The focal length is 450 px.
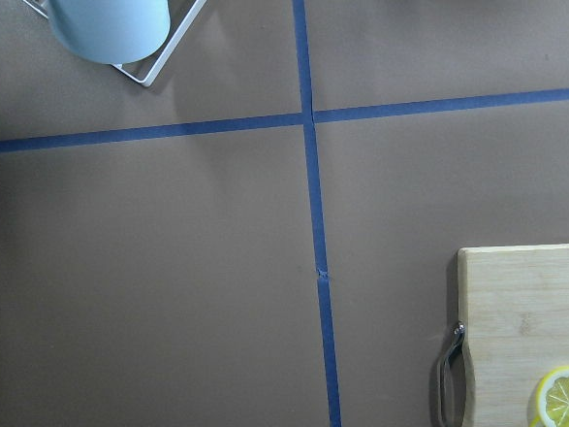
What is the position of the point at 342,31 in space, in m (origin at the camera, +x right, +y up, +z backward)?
(0.049, 0.154, -0.384)

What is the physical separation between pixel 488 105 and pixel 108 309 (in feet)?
1.214

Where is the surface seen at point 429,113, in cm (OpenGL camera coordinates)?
(12.4, 8.5, -38.6)

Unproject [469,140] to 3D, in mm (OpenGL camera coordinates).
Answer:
(158, 62, -387)

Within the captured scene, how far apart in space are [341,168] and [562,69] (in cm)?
20.5

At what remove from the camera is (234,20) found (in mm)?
383

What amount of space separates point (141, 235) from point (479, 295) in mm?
290

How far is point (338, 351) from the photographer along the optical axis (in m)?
0.390

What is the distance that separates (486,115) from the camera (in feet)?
1.267

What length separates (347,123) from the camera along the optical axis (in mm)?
386

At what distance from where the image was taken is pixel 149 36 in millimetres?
286

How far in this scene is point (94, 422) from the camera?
0.391 m

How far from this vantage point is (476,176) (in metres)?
0.387

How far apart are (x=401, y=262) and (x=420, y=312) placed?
47 millimetres

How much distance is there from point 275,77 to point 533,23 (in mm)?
223

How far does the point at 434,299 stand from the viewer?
389 mm

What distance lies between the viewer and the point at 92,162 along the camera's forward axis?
1.265 feet

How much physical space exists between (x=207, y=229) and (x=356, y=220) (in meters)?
0.128
